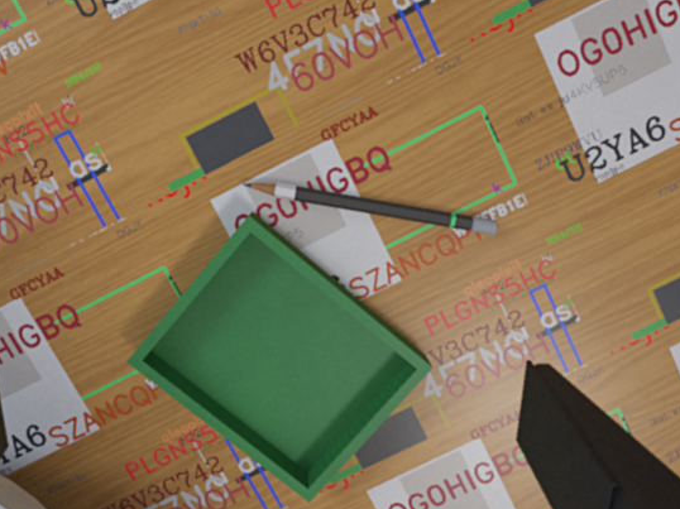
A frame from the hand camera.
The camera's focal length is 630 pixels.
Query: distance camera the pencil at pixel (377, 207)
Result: approximately 301 millimetres
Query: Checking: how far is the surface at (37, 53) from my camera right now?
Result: approximately 287 millimetres
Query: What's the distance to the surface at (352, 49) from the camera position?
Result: approximately 294 millimetres
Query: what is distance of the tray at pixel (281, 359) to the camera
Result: approximately 317 millimetres
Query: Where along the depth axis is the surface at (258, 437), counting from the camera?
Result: approximately 320 millimetres
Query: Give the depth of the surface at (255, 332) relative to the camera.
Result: approximately 314 millimetres
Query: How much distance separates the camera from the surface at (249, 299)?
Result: approximately 310 millimetres
